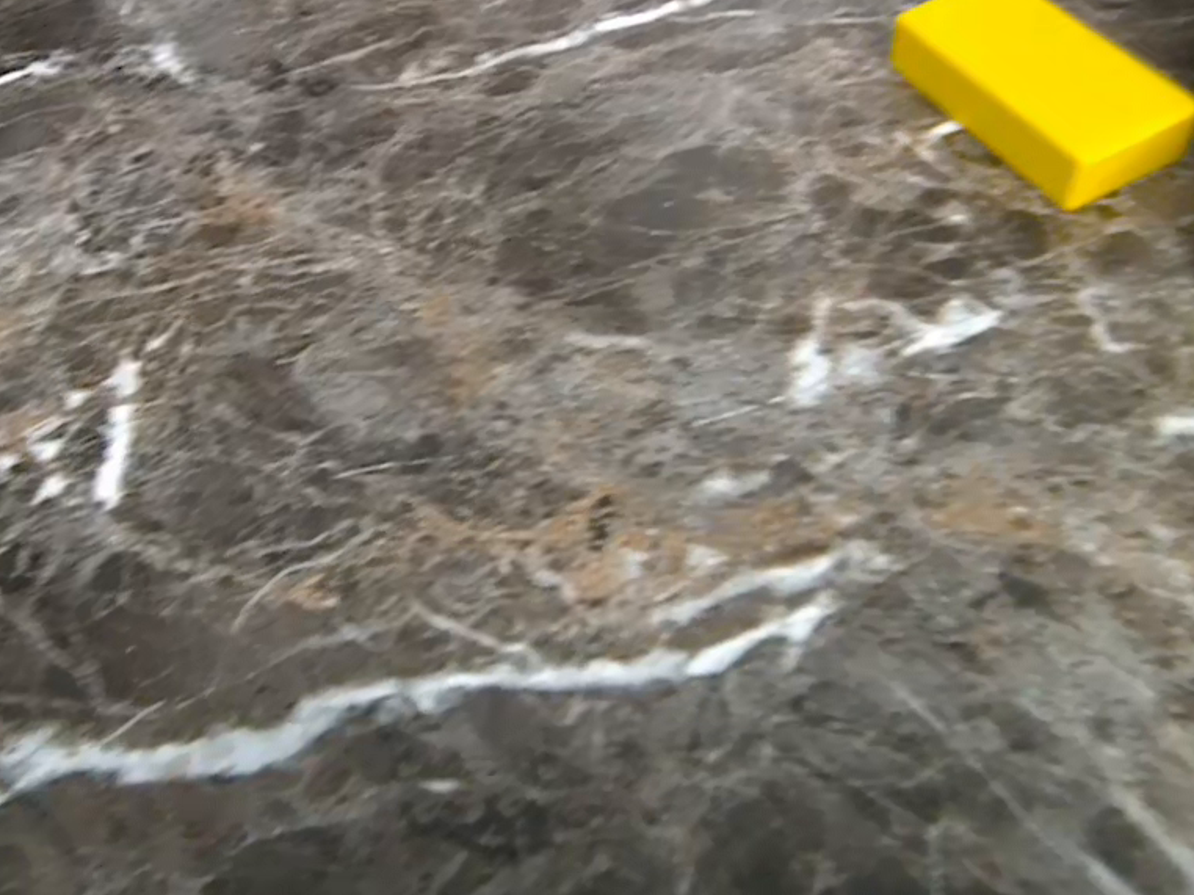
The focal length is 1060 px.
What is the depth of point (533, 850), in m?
0.165
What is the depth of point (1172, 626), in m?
0.166
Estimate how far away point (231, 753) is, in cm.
18.4
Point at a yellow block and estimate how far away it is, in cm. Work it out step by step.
Position in the image: (1069, 110)
Edges: (913, 8), (1154, 170)
Span in the image = sqrt((1154 - 913)**2 + (170 - 8)**2) = 290 px
Actual span ~ 6.2 cm
Distance = focal length * actual span / span in the image = 1060 * 6.2 / 290 = 22.7 cm
